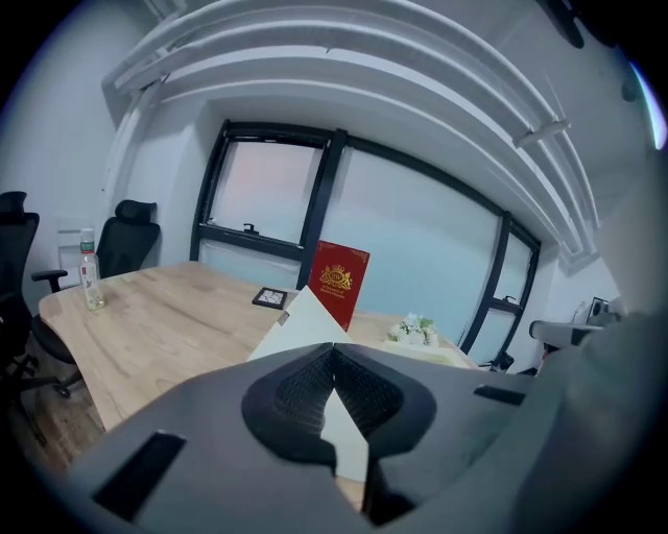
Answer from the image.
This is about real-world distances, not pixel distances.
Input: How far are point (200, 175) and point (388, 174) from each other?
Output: 1.376m
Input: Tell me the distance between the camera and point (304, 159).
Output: 0.960m
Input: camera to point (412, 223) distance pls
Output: 1.072m
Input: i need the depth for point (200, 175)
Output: 0.859m
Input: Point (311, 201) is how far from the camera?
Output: 0.962m
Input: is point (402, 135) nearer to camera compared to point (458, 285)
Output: yes
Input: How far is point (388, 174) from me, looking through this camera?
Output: 1.013m
